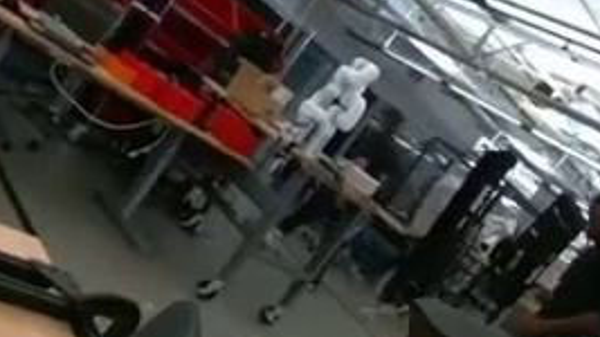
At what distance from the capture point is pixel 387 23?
18.351 feet

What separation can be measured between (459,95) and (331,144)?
1.941 metres

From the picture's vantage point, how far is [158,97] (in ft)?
11.352

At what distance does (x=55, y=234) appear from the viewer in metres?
3.095

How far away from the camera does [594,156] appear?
5151mm

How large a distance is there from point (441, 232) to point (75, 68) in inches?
106.71

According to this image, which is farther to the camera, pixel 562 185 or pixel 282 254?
pixel 562 185

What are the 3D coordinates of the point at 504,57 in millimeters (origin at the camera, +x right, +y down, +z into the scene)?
(1458, -796, 5438)

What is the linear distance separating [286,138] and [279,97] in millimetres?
403

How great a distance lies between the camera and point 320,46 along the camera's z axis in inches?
212.00

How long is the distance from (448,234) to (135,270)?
7.712 feet

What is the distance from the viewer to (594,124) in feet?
16.660

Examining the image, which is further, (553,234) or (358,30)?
(358,30)

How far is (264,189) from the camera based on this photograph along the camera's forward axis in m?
3.818

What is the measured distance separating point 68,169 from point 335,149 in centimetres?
149.8

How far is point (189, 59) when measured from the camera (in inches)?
182.24

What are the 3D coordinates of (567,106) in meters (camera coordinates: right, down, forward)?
(1.828, -0.420, 5.217)

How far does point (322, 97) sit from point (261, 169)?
0.522 m

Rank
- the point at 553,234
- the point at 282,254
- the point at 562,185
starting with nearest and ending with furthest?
1. the point at 282,254
2. the point at 553,234
3. the point at 562,185

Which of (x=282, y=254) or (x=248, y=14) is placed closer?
(x=282, y=254)

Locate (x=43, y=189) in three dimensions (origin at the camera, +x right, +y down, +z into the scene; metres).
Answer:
(-1.272, 0.105, 3.493)

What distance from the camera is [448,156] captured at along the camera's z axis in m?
5.229

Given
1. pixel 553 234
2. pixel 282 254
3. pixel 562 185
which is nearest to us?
pixel 282 254
